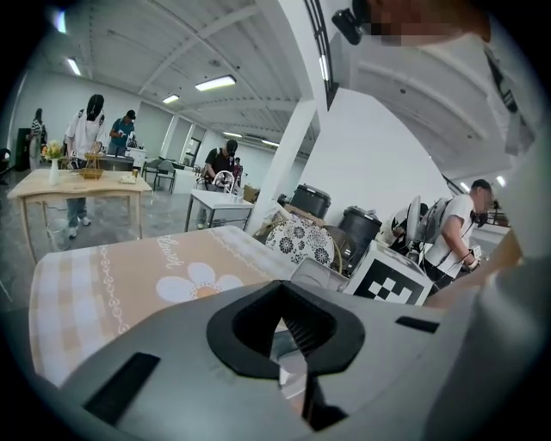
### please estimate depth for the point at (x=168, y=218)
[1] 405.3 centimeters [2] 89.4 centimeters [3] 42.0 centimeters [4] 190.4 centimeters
4

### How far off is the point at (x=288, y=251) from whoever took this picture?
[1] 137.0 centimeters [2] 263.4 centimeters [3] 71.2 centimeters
3

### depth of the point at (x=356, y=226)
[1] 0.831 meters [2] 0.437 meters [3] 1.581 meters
3

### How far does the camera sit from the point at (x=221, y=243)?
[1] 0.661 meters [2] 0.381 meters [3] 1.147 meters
2

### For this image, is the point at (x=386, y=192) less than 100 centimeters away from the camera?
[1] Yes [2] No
2

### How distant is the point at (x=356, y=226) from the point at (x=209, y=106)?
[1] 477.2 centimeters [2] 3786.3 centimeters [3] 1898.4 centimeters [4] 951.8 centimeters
1

